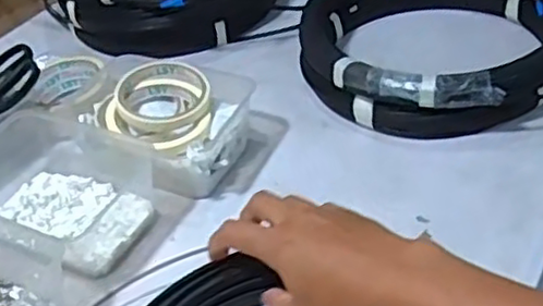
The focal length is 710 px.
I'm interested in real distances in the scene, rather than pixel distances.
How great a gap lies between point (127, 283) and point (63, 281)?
0.168ft

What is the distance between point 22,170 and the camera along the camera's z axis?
0.718m

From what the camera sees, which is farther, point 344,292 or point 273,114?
point 273,114

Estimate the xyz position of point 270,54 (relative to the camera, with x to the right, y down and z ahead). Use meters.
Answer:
(0.000, -0.117, 0.846)

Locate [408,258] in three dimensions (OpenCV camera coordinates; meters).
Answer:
(0.087, 0.067, 0.447)

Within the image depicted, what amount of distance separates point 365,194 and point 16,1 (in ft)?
2.353

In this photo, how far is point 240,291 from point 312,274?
0.103m

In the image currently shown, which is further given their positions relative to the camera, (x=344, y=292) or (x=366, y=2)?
(x=366, y=2)

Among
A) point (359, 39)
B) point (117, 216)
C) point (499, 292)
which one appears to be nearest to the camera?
point (499, 292)

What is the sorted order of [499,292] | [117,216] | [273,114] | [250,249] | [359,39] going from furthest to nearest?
1. [359,39]
2. [273,114]
3. [117,216]
4. [250,249]
5. [499,292]

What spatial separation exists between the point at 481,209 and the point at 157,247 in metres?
0.286

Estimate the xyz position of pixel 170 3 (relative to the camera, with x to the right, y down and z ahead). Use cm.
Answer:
(-11.1, -16.4, 78.7)

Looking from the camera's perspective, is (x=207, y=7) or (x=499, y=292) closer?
(x=499, y=292)

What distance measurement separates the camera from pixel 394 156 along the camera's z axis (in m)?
0.674

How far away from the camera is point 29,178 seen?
712 mm

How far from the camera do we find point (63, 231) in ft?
2.121

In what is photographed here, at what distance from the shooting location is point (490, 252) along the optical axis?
1.866 ft

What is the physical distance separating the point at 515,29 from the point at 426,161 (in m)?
0.247

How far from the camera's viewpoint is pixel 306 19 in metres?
0.773

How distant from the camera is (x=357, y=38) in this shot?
2.778 ft

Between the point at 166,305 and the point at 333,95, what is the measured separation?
28.6 centimetres

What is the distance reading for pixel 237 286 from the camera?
552mm

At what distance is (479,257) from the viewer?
56.7 centimetres
